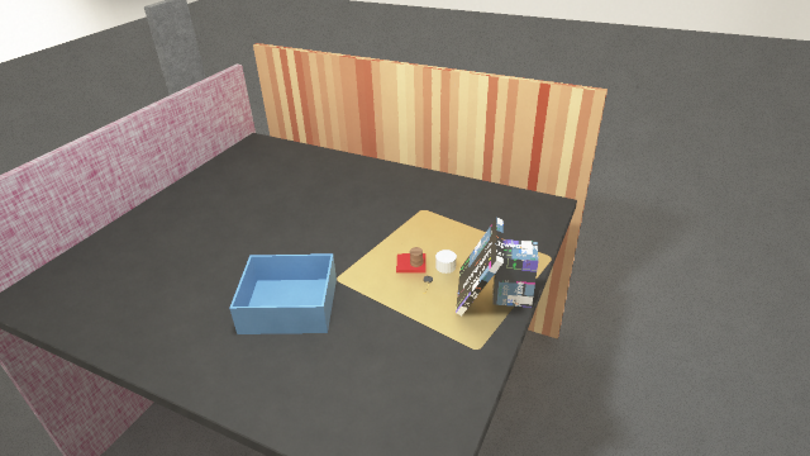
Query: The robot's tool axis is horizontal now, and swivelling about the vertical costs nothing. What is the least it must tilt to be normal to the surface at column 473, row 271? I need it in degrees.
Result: 26°
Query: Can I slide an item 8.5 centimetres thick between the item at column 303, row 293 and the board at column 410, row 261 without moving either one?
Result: yes
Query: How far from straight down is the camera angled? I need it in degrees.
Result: 55°
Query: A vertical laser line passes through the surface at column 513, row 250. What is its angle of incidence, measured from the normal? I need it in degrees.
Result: 0°
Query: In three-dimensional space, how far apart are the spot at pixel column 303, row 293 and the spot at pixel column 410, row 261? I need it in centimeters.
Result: 23.7 centimetres
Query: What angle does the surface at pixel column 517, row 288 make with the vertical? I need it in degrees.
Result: 0°
